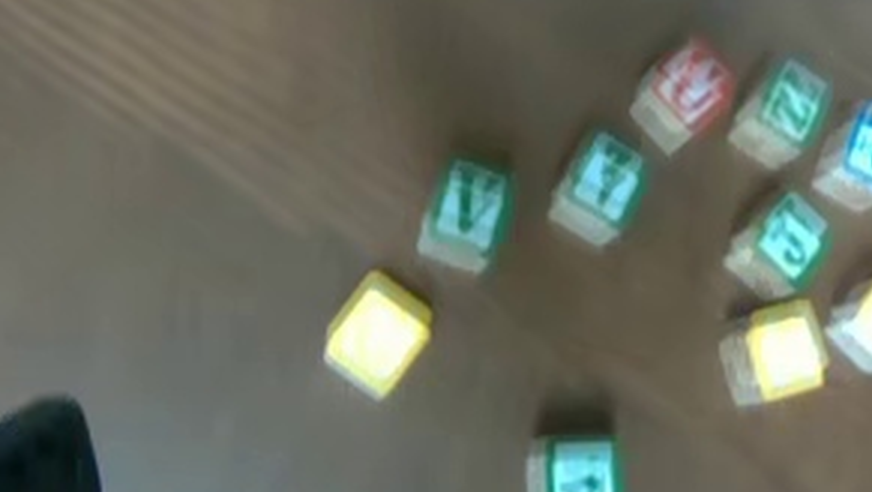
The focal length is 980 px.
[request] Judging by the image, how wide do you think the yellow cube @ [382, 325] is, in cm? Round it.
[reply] 3 centimetres.
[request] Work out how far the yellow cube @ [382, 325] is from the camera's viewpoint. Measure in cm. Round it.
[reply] 38 centimetres.
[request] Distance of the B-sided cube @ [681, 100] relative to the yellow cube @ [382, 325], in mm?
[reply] 167 millimetres.
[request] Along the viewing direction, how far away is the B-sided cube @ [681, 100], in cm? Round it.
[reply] 44 centimetres.
